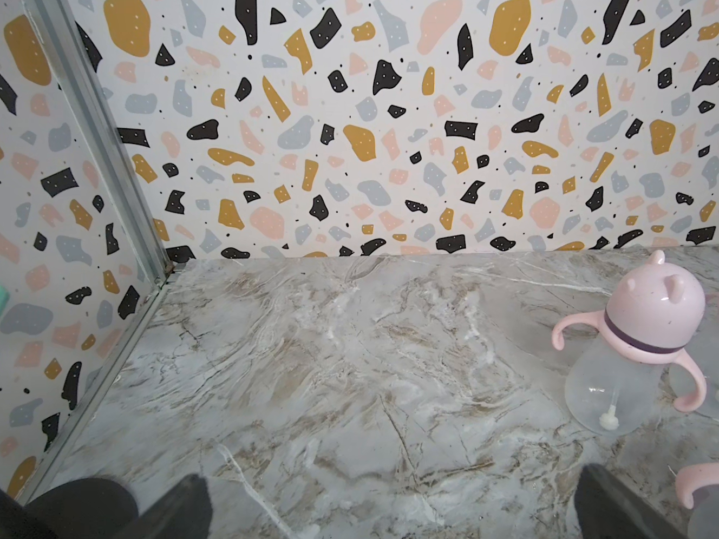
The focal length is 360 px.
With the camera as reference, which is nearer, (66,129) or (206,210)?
(66,129)

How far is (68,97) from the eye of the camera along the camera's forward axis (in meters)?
0.510

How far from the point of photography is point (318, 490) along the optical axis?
1.128ft

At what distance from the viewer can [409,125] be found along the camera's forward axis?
0.569m

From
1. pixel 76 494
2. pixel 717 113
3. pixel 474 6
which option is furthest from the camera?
pixel 717 113

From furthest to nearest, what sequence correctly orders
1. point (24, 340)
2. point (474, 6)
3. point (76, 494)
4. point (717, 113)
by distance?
1. point (717, 113)
2. point (474, 6)
3. point (24, 340)
4. point (76, 494)

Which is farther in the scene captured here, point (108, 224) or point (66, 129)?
point (108, 224)

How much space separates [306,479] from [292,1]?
531 millimetres

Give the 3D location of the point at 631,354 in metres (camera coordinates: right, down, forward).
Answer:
(0.243, 0.071, 0.303)

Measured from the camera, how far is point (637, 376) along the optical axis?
31.6 centimetres

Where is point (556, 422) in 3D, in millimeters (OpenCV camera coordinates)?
(222, 162, 385)

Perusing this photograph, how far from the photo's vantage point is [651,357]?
0.969 feet

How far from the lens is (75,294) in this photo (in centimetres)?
50.9

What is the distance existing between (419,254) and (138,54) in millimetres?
489

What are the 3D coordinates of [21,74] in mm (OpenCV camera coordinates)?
(-383, -208, 454)

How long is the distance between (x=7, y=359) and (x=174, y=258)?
292 millimetres

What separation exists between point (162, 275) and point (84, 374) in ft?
0.651

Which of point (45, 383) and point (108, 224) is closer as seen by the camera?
point (45, 383)

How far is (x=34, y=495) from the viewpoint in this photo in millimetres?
373

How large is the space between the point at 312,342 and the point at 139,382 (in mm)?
209

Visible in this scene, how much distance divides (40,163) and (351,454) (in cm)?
48.7

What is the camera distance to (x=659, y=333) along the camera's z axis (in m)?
0.283

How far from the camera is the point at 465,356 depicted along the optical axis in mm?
463
